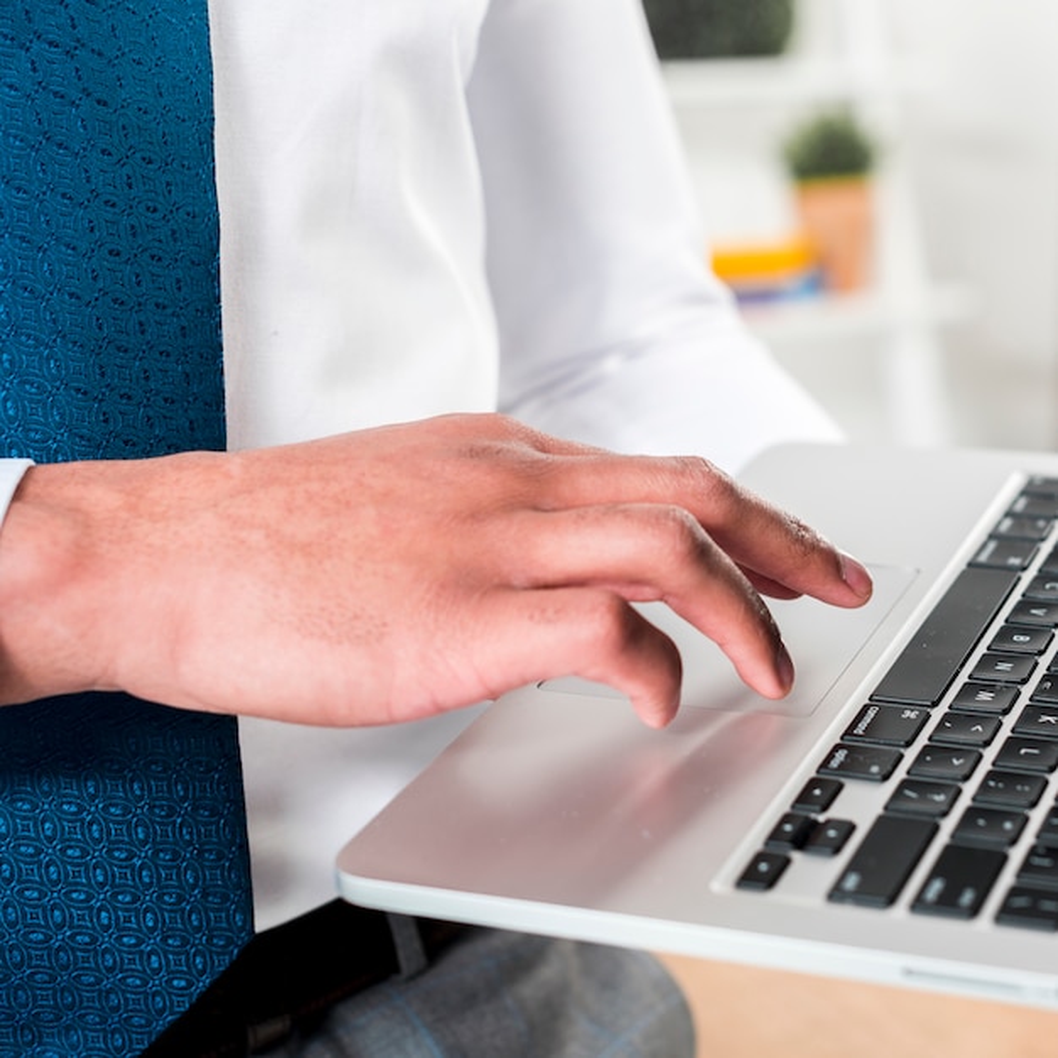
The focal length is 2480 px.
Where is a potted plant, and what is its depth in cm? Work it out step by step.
Location: (835, 193)
Edge pixels: (823, 112), (849, 289)
Span in pixels = √((849 − 823)² + (289 − 112)²) = 179 px
Physical span ≈ 15.6 cm
Depth = focal length × physical span ÷ span in pixels = 2480 × 15.6 ÷ 179 = 216.1 cm
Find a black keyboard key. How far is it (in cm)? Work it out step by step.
Location: (947, 638)
Edge pixels: (894, 700), (1001, 570)
Span in pixels = √((1001 − 894)² + (700 − 570)²) = 168 px
Physical span ≈ 5.1 cm
Depth = focal length × physical span ÷ span in pixels = 2480 × 5.1 ÷ 168 = 75.3 cm
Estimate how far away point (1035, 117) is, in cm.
227.4
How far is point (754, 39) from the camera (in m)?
2.176
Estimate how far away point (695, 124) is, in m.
2.274
